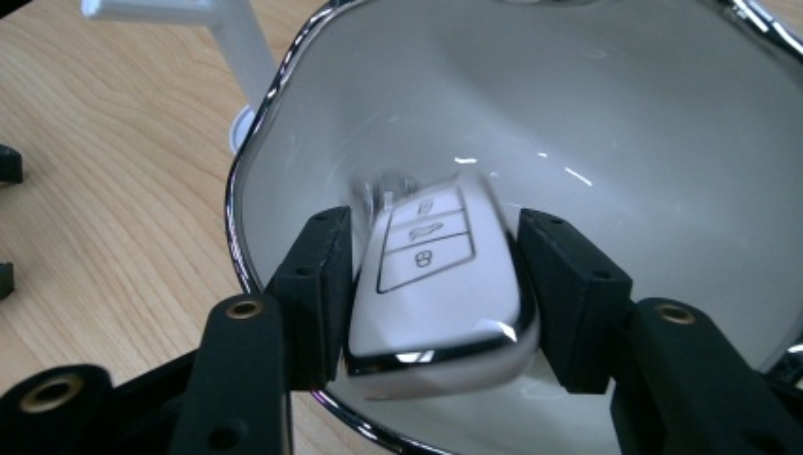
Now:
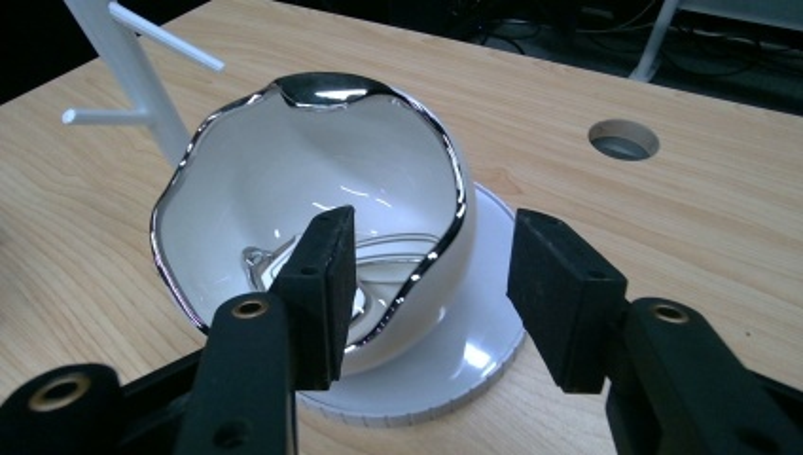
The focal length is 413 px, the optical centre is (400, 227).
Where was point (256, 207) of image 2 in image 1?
[369, 163]
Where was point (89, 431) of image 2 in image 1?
on the gripper
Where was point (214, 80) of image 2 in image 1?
out of view
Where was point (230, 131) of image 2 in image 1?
[345, 41]
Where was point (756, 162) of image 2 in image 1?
out of view
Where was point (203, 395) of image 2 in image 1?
on the gripper
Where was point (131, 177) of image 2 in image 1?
[189, 96]
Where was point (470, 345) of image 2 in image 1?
hidden
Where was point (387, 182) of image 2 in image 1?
[580, 139]
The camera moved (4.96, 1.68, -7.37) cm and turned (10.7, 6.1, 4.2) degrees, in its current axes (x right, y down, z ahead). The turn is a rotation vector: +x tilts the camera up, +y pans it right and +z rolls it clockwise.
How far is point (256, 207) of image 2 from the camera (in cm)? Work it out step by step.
Match in image 1: (369, 163)
Lens distortion: small
Without the rotation = (369, 163) rotated by (-10.7, -6.1, -4.2) degrees = (323, 244)
Parallax in x = 323 - 256 = 67 px
Pixels from centre = 323 - 400 = -77 px
Depth = (focal length * move right - pixels from centre * move ahead) / parallax = (413 * 4.96 - (-77) * (-7.37)) / 67 = (2048.48 - 567.49) / 67 = 1480.99 / 67 = 22.1 cm
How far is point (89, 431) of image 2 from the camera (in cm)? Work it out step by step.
Match in image 1: it moves with the camera, so can't triangulate
Depth by eye ≈ 5.1 cm
